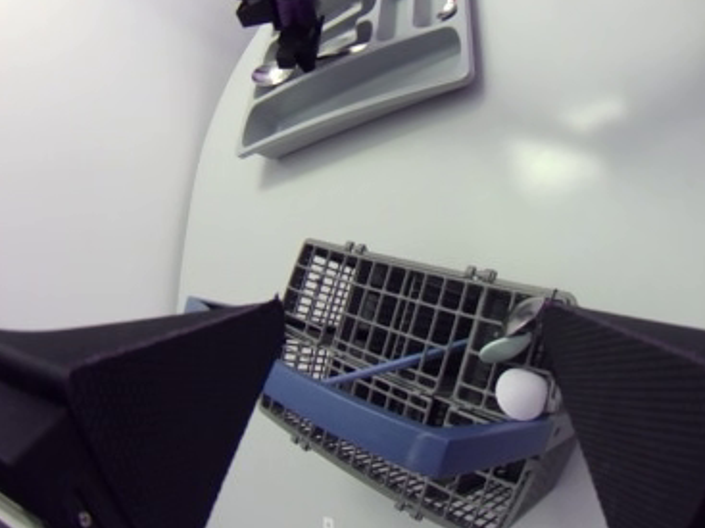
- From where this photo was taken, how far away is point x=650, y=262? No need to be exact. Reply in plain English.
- Measured from the camera, point x=650, y=262 is 270 mm away.
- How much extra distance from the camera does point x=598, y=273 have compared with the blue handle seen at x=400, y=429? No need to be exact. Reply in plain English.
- The additional distance from the camera to point x=598, y=273, beyond the blue handle seen at x=400, y=429, is 152 mm.
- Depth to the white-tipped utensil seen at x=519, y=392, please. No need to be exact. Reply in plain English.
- The white-tipped utensil seen at x=519, y=392 has a depth from the camera of 184 mm.
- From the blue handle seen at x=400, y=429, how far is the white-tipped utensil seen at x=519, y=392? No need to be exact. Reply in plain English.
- The Euclidean distance from the blue handle seen at x=400, y=429 to the white-tipped utensil seen at x=519, y=392 measures 70 mm.
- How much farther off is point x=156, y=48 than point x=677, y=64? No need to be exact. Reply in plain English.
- Along the optical axis, point x=156, y=48 is offset behind point x=677, y=64 by 533 mm.
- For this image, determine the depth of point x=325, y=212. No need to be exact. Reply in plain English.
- In this image, the depth of point x=325, y=212 is roughly 525 mm.
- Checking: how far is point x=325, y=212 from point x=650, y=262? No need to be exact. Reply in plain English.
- Measured point to point, point x=325, y=212 and point x=650, y=262 are 364 mm apart.
